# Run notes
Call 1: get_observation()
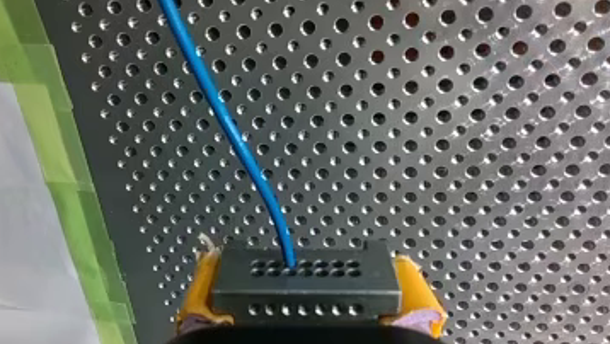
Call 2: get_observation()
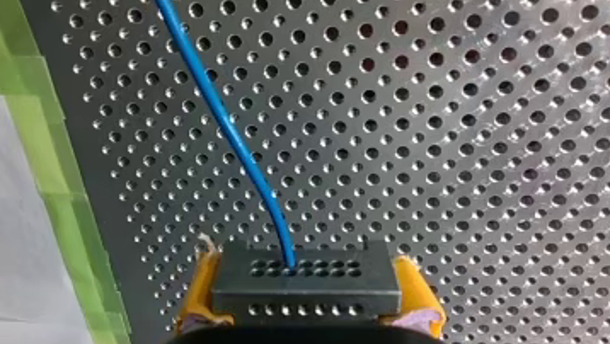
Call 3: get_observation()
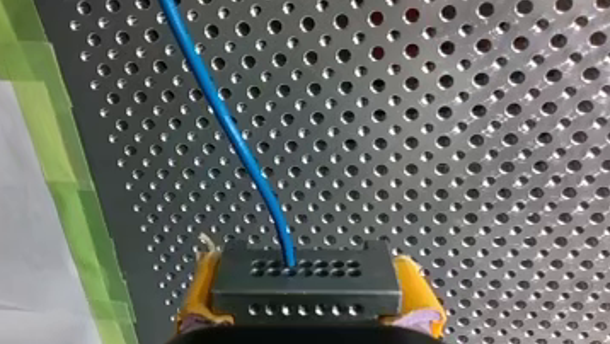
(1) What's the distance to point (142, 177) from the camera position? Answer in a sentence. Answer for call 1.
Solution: It's roughly 38.9 cm from the lens.
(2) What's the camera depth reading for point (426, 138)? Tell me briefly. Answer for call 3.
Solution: Approximately 33.6 cm.
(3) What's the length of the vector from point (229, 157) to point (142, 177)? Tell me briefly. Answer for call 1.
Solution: Somewhere around 7.4 cm.
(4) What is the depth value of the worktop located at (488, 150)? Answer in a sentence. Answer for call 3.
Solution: The depth is 33.4 cm.
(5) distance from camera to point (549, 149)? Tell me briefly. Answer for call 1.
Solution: Approximately 32.8 cm.
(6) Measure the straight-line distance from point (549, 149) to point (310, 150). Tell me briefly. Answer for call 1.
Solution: roughly 15.3 cm
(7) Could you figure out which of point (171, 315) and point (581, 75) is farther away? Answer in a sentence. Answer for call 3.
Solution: That would be point (171, 315).
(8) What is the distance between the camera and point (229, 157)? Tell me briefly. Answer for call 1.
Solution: Close to 36.7 cm.
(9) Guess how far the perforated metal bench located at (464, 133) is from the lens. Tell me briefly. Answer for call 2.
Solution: Maybe 33.1 cm.
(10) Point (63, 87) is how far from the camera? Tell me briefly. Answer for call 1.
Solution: Maybe 35.9 cm.
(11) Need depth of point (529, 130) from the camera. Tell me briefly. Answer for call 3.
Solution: Somewhere near 32.5 cm.
